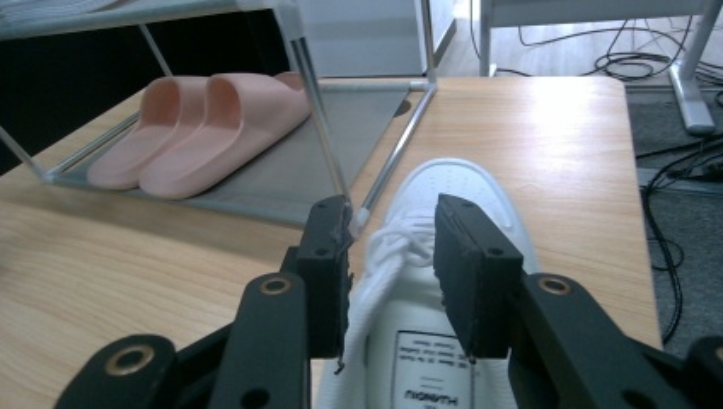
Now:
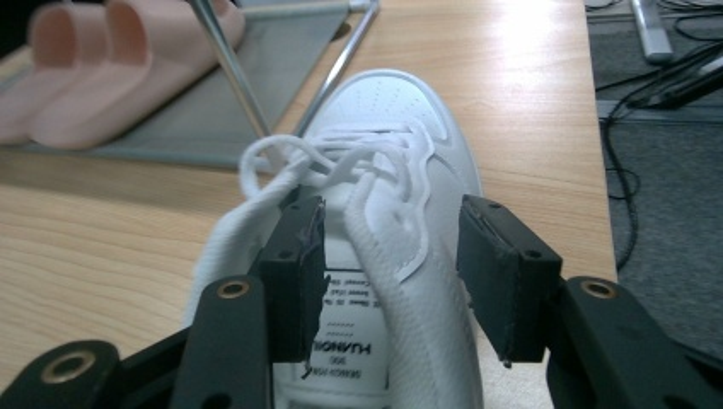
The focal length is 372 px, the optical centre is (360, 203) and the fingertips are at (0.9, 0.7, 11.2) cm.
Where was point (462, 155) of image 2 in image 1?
[523, 239]
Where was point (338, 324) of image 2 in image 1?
[430, 379]
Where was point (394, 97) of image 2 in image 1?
[463, 186]
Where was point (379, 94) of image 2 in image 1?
[450, 181]
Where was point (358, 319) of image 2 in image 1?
[447, 376]
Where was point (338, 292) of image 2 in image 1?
[429, 352]
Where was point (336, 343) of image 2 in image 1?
[429, 394]
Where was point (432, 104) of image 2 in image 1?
[495, 193]
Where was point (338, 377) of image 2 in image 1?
out of view
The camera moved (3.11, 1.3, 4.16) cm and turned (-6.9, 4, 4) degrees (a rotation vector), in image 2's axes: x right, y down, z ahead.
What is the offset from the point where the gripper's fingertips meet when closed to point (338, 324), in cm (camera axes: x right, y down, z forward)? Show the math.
Same point in image 1: (430, 379)
Lens distortion: small
Corrected for the turn = (430, 379) rotated by (6.9, -4, -4) degrees = (411, 321)
Parallax in x = 411 - 338 = 73 px
Pixels from centre = 411 - 360 = 51 px
Depth = (focal length × move right - pixels from centre × move ahead) / parallax = (372 × 3.11 - 51 × 4.16) / 73 = (1156.92 - 212.16) / 73 = 944.76 / 73 = 12.9 cm
Right of the camera = (x - centre x) × depth / focal length = (338 - 360) × 12.9 / 372 = -0.8 cm
Down from the camera = (y - centre y) × depth / focal length = (324 - 203) × 12.9 / 372 = 4.2 cm
Offset = (right, down, depth) - fingertips = (-0.8, 4.2, 12.9) - (0.9, 0.7, 11.2) = (-1.7, 3.5, 1.7) cm
Between the fingers? no
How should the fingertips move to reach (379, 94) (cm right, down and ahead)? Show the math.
Same point in image 1: (450, 181)
Lens distortion: small
Corrected for the turn = (450, 181) rotated by (6.9, -4, -4) degrees = (421, 131)
Parallax in x = 421 - 379 = 42 px
Pixels from centre = 421 - 360 = 61 px
Depth = (focal length × move right - pixels from centre × move ahead) / parallax = (372 × 3.11 - 61 × 4.16) / 42 = (1156.92 - 253.76) / 42 = 903.16 / 42 = 21.5 cm
Right of the camera = (x - centre x) × depth / focal length = (379 - 360) × 21.5 / 372 = 1.1 cm
Down from the camera = (y - centre y) × depth / focal length = (94 - 203) × 21.5 / 372 = -6.3 cm
Offset = (right, down, depth) - fingertips = (1.1, -6.3, 21.5) - (0.9, 0.7, 11.2) = (0.2, -7.0, 10.3) cm
Between the fingers? no
